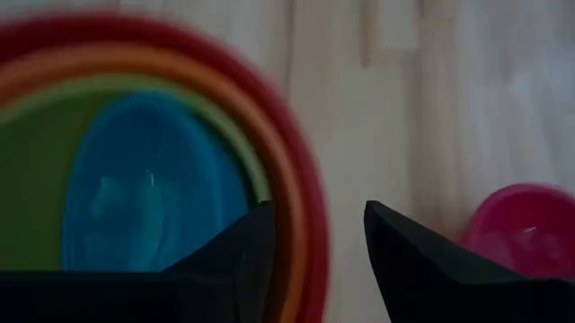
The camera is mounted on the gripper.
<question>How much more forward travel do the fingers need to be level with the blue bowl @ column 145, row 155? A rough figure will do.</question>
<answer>8 cm</answer>
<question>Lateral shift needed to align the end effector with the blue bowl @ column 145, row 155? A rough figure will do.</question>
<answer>Left 10 cm</answer>
